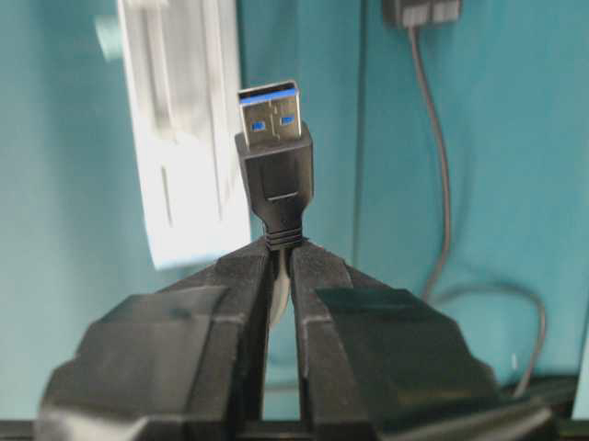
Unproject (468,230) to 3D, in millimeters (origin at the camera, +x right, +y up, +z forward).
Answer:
(115, 0, 386)

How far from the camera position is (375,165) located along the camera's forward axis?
1.180ft

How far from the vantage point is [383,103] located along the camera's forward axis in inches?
13.55

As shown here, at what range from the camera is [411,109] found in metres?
0.350

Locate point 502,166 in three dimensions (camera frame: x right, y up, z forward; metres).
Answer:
(0.132, 0.039, 0.373)

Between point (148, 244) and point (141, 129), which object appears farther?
point (148, 244)

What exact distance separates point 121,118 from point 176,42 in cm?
5.6

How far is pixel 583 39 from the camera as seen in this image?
35.1cm

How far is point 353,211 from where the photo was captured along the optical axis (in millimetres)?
368

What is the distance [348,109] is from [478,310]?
0.579 ft

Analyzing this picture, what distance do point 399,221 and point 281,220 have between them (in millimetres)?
239

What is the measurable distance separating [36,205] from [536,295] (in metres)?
0.337

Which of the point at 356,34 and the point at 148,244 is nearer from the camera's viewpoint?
the point at 356,34

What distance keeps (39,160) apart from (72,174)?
0.019m

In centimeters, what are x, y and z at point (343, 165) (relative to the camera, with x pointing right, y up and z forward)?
(3.1, 3.7, 35.2)

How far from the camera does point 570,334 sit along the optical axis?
45.1 centimetres

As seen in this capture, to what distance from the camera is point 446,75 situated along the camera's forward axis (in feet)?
1.116

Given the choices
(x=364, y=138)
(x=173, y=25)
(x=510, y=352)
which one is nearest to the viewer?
(x=173, y=25)

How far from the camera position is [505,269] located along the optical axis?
0.408 meters

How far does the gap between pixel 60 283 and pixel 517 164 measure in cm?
29.5

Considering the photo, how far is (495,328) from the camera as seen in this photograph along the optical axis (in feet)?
1.407

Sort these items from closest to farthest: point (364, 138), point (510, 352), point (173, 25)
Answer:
point (173, 25) → point (364, 138) → point (510, 352)
